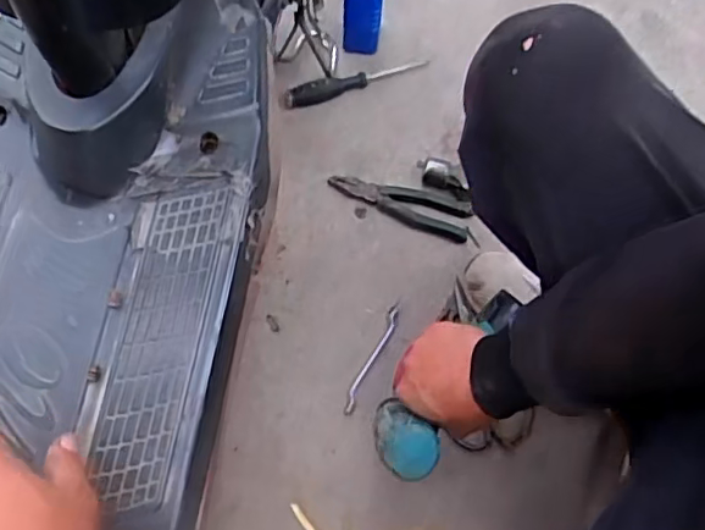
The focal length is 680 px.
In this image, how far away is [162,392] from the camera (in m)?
0.481

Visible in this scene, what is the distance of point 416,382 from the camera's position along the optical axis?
22.29 inches

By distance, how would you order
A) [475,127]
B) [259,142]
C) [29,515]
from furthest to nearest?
[259,142] > [475,127] > [29,515]

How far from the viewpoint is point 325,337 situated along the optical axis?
0.815m

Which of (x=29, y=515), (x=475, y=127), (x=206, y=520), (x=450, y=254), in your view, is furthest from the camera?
(x=450, y=254)

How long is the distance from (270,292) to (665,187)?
48.7 cm

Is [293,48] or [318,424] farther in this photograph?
[293,48]

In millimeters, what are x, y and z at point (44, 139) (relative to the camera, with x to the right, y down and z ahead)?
(-231, -94, 512)

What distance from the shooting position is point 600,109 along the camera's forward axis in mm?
446

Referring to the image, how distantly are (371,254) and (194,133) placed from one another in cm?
36.0

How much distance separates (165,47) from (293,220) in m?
0.356

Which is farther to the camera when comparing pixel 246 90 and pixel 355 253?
pixel 355 253

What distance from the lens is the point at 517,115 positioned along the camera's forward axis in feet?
1.502

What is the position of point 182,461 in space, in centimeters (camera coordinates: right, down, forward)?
(-11.7, 13.4, 46.9)

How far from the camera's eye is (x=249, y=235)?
1.753ft

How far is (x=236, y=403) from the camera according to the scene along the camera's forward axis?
77.7 cm

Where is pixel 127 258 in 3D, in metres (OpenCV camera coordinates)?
(-0.168, -0.005, 0.512)

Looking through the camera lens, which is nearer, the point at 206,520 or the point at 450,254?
the point at 206,520

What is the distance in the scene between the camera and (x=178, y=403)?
19.00 inches

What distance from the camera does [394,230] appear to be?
86.4cm

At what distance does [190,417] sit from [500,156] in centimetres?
28.5

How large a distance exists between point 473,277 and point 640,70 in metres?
0.385

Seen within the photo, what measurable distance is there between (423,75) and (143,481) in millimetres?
682
